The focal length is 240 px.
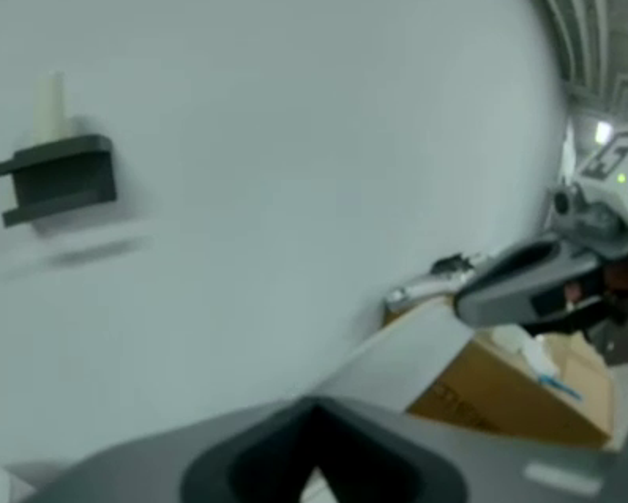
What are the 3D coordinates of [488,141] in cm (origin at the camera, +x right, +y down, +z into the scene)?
(78.2, -52.3, 91.0)

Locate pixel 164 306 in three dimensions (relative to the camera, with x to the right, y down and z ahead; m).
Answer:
(-0.293, 0.102, 0.411)

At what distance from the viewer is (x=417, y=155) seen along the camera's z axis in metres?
0.671

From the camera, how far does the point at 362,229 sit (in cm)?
64.5

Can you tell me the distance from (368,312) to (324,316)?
206 millimetres

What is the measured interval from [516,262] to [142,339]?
0.591 meters

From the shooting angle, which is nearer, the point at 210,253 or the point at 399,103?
the point at 210,253

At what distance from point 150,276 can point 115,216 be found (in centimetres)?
12.2

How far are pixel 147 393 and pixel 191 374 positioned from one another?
119 millimetres

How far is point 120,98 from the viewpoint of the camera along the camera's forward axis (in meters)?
0.272

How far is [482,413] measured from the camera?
53.0 cm

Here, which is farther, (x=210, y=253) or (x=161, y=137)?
(x=210, y=253)

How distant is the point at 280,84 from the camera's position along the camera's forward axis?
40.1cm

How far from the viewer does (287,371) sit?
2.206 feet

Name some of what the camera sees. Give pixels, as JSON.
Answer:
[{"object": "dark bracket", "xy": [49, 177]}]

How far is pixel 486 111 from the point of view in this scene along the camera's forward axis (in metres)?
0.829

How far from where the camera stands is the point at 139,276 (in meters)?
0.370
